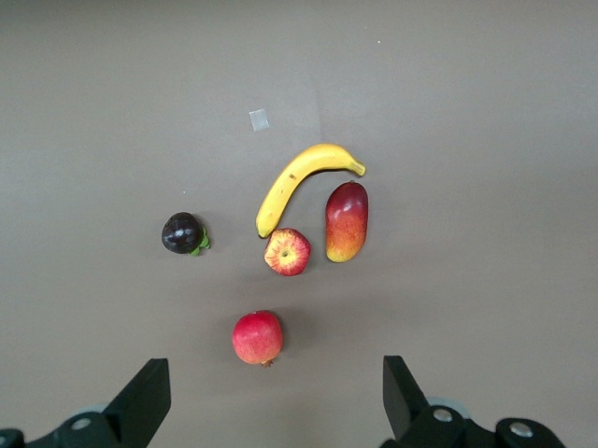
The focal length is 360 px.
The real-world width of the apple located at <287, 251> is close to 2.5 inches.
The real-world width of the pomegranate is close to 3.0 inches.
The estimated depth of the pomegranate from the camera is 21.2 inches.
